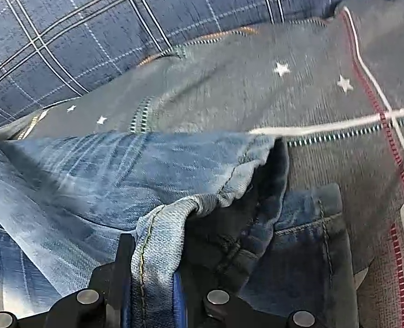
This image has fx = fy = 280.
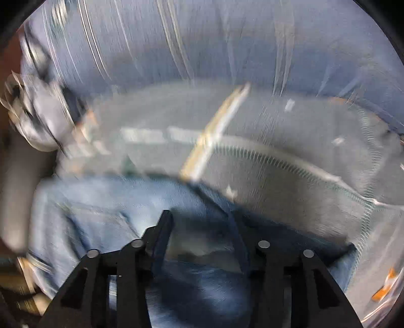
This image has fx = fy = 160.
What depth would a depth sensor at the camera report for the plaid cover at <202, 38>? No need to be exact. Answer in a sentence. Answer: The distance between the lens and the plaid cover at <202, 38> is 15 centimeters.
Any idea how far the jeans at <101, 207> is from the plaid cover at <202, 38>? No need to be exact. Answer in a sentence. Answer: The straight-line distance between the jeans at <101, 207> and the plaid cover at <202, 38> is 25 centimeters.
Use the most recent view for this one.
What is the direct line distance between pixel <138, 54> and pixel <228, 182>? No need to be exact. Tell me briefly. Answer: Pixel <138, 54> and pixel <228, 182> are 24 centimeters apart.
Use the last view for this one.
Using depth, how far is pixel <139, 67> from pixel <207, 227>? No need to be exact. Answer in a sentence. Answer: The real-world distance between pixel <139, 67> and pixel <207, 227> is approximately 26 centimeters.
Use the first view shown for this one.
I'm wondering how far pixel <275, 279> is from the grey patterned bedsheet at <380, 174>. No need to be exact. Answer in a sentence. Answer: The 3D distance between the grey patterned bedsheet at <380, 174> and pixel <275, 279> comes to 10 centimeters.
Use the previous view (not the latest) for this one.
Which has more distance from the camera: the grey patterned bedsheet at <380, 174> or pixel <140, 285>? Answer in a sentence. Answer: In terms of distance to the camera, between pixel <140, 285> and the grey patterned bedsheet at <380, 174> the larger belongs to the grey patterned bedsheet at <380, 174>.
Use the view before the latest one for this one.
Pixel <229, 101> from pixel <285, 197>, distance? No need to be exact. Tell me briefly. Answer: Pixel <229, 101> and pixel <285, 197> are 11 centimeters apart.
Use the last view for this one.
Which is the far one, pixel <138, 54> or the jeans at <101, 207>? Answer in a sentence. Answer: Between pixel <138, 54> and the jeans at <101, 207>, the one lying at greater depth is pixel <138, 54>.
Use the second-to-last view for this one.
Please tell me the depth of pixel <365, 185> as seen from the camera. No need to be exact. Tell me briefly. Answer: The range from the camera to pixel <365, 185> is 17 centimeters.
